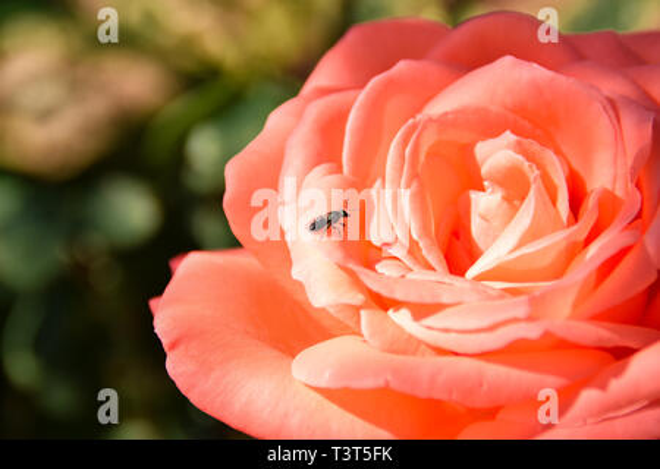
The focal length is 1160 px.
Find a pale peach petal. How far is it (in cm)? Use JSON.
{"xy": [549, 115], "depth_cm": 19.1}
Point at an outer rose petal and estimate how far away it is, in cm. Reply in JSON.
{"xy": [445, 371], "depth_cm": 17.2}
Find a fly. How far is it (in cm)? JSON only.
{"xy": [327, 220], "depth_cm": 18.7}
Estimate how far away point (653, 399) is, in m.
0.17
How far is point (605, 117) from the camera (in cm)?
18.5
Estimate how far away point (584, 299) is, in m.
0.18
